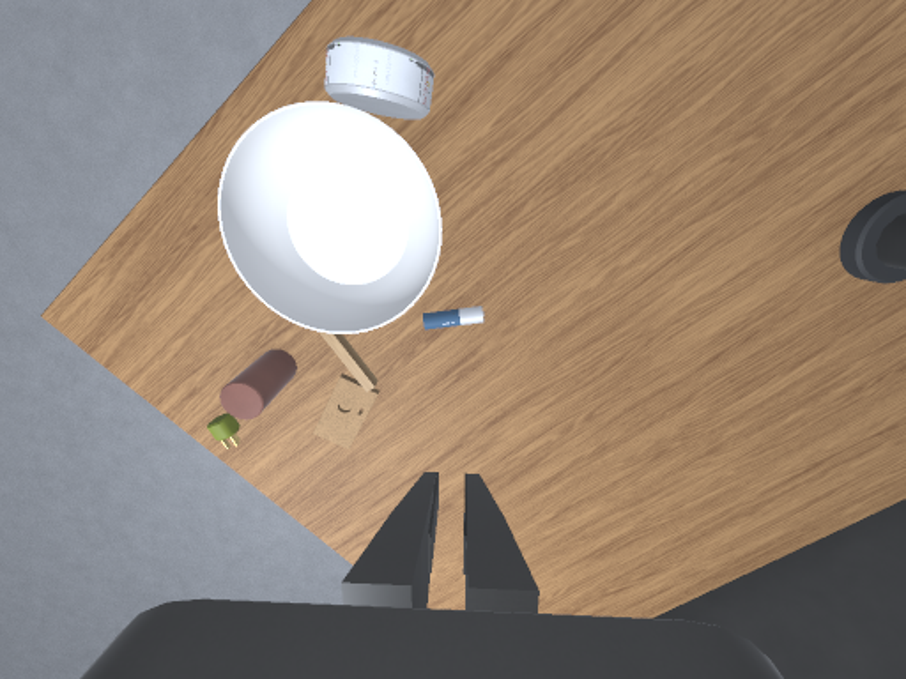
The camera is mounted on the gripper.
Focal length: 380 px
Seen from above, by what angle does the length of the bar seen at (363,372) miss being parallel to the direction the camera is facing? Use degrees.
33
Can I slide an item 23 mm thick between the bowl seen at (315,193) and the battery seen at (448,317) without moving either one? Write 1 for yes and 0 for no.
1
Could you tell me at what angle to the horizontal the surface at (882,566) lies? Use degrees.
90
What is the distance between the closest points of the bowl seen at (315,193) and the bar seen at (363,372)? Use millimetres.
23
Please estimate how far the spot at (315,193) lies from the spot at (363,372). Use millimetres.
193
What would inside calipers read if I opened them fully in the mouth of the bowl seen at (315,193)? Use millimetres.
191
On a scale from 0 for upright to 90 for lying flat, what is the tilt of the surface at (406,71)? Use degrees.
53
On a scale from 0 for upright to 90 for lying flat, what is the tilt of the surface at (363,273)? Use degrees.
89
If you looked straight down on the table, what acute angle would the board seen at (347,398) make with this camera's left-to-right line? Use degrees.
62
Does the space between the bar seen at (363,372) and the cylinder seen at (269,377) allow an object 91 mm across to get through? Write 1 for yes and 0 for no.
0
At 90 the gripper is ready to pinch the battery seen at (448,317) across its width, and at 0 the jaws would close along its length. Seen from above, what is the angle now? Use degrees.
8
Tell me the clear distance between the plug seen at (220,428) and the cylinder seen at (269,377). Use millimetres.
70
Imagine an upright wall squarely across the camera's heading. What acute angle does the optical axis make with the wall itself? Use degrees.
21
